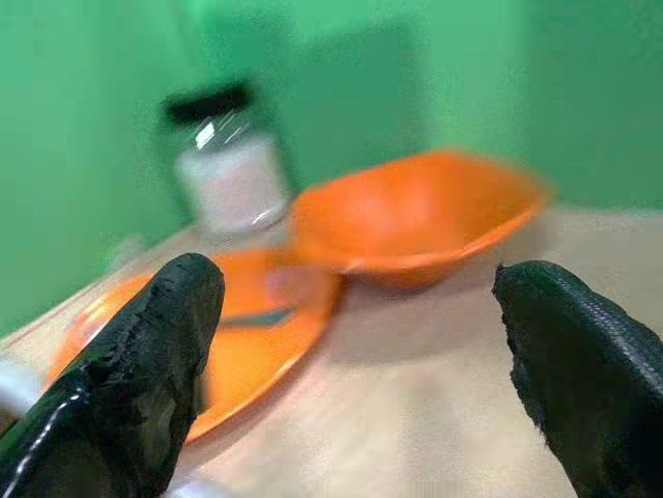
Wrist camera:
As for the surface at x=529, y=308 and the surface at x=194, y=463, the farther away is the surface at x=194, y=463.
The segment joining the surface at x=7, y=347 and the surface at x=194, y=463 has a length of 27.0 cm.
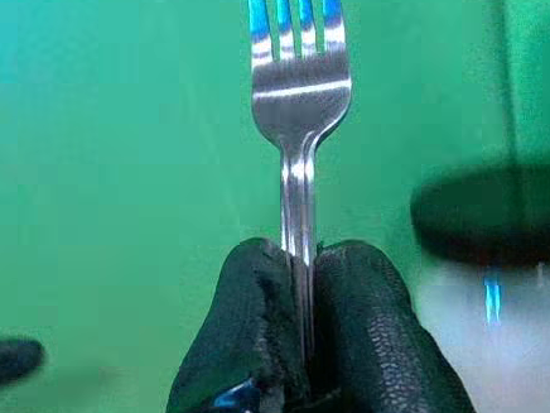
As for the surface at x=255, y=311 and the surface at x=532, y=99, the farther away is the surface at x=532, y=99.
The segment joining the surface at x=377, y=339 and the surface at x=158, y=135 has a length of 24.3 cm.
